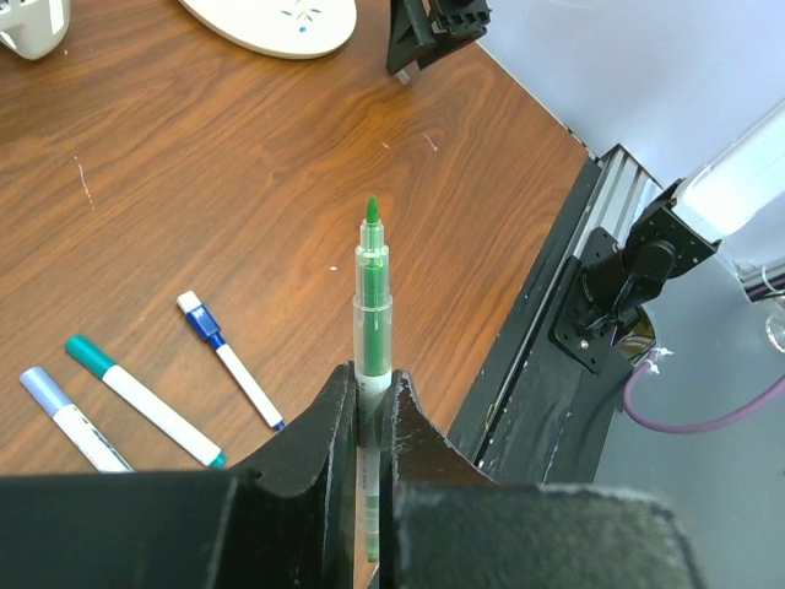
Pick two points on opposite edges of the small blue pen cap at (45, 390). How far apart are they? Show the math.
Real size ≈ 2.9 cm
Edge pixels: (27, 370), (60, 407)
Size in pixels = √((60 − 27)² + (407 − 370)²) = 50 px
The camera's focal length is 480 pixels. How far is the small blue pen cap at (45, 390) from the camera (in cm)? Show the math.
Distance from the camera = focal length × real size ÷ size in pixels = 480 × 2.9 ÷ 50 = 27.8 cm
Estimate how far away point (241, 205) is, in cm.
39.4
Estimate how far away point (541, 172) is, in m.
0.612
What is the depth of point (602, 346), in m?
0.518
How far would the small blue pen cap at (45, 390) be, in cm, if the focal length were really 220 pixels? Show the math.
Distance from the camera = focal length × real size ÷ size in pixels = 220 × 2.9 ÷ 50 = 12.8 cm
